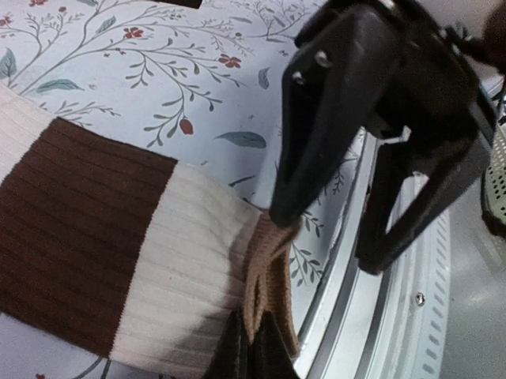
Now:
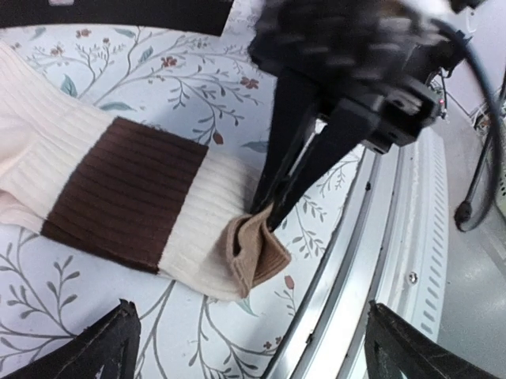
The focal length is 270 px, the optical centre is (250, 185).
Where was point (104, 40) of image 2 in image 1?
[60, 9]
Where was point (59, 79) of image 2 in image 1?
[0, 53]
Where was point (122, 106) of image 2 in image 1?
[67, 84]
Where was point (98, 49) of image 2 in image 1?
[51, 18]
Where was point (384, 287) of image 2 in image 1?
[388, 316]
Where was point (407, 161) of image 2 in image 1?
hidden
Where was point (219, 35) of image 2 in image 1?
[197, 7]
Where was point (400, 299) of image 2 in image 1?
[406, 326]
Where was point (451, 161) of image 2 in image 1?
hidden
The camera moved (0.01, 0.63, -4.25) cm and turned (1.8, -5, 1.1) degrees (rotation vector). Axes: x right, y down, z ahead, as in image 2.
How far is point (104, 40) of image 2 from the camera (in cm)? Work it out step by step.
In image 1: (60, 9)
Lens distortion: too large to triangulate
Estimated depth: about 19.5 cm
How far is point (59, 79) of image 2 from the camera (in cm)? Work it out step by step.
In image 1: (0, 53)
Lens distortion: too large to triangulate
Estimated depth: about 15.8 cm
